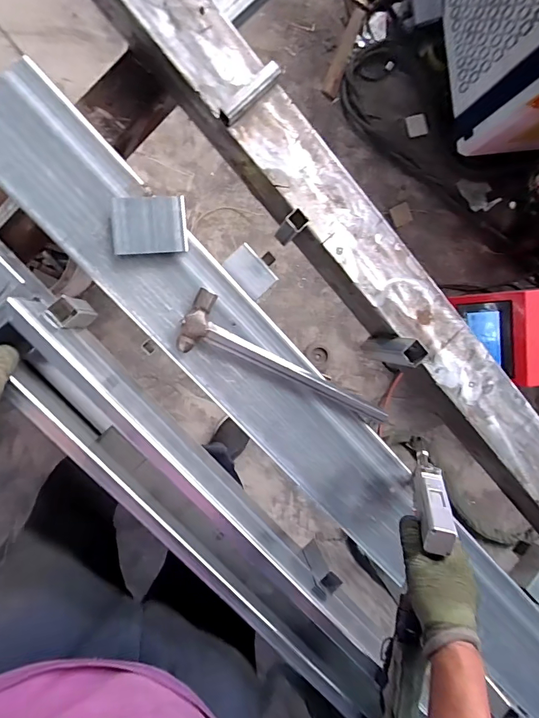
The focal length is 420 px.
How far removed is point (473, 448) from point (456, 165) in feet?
3.342

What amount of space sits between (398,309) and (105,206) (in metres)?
0.449

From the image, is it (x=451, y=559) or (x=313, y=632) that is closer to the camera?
(x=451, y=559)

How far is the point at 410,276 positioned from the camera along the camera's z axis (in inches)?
24.71

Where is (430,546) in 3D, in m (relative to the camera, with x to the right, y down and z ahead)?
(0.197, 0.229, 0.510)

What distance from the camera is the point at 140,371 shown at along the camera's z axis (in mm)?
1286

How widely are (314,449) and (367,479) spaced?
4.24 inches

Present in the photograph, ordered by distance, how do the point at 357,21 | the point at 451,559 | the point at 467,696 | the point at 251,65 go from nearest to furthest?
the point at 467,696, the point at 451,559, the point at 251,65, the point at 357,21

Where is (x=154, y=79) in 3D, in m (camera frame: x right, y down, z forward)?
(-0.180, -0.439, 0.657)

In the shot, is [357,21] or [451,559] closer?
[451,559]

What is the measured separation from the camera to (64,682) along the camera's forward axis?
418 mm

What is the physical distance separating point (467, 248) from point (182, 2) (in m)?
1.134

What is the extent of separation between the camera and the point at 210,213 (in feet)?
4.254

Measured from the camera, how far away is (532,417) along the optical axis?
2.189 feet

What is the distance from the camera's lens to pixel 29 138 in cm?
56.6

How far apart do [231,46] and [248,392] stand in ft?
1.581

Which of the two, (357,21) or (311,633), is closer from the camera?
(311,633)

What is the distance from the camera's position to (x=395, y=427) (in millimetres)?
1428

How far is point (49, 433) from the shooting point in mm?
481

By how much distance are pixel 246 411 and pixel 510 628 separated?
0.623m

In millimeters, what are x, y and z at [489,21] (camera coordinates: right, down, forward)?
(563, -866, 1072)

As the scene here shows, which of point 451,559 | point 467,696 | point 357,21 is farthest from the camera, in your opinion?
point 357,21

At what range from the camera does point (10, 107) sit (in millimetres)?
555
